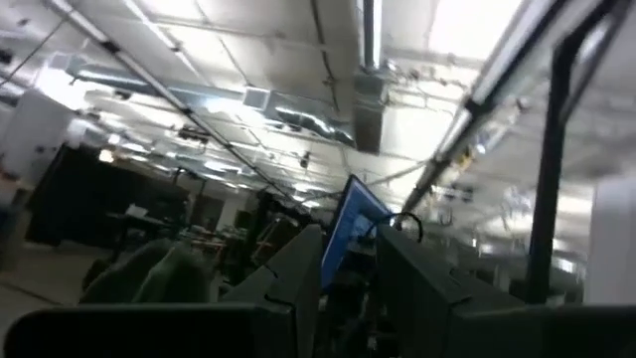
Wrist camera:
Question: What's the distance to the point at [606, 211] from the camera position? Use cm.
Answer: About 301.8 cm.

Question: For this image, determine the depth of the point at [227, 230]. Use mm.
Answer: About 4988 mm.

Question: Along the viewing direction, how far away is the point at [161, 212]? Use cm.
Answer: About 456.5 cm.

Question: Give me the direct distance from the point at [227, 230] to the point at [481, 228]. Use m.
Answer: About 3.776 m.

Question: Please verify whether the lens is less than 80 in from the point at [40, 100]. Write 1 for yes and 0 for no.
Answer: 0

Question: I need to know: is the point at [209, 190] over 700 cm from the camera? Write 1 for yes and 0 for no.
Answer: 0

